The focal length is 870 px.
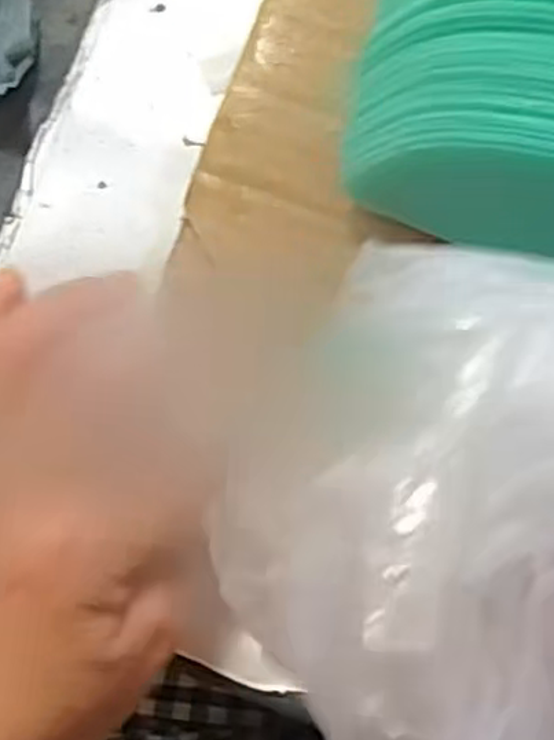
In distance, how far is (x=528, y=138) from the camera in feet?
0.806

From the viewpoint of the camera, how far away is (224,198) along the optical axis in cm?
29.1

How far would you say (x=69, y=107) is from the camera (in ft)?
0.975

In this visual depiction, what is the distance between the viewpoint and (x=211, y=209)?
0.291 m

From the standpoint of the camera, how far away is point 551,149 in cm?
24.4

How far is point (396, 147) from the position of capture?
249 mm

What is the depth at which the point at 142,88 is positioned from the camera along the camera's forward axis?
11.81 inches

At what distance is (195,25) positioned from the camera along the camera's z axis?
0.304m

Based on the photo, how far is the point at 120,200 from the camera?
29.9 cm
